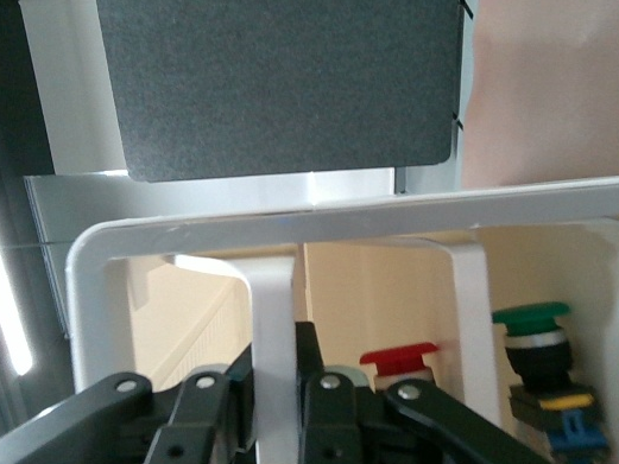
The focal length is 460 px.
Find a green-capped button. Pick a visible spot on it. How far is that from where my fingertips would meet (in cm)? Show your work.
Where the fingertips would meet: pixel (287, 364), depth ≈ 16.4 cm
Green-capped button: pixel (535, 318), depth ≈ 22.0 cm
Ahead = object depth - fingertip depth = 22.0 - 16.4 = 5.6 cm
Right of the fingertips ≈ 11.6 cm
Down from the fingertips ≈ 0.0 cm
Straight-line distance = sqrt(ahead^2 + right^2 + down^2) = sqrt(5.6^2 + 11.6^2 + 0.0^2) = 12.9 cm
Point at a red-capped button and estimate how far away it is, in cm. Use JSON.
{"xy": [396, 360], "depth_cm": 21.7}
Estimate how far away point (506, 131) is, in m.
0.478
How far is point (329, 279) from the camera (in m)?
0.220
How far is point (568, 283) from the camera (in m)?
0.218
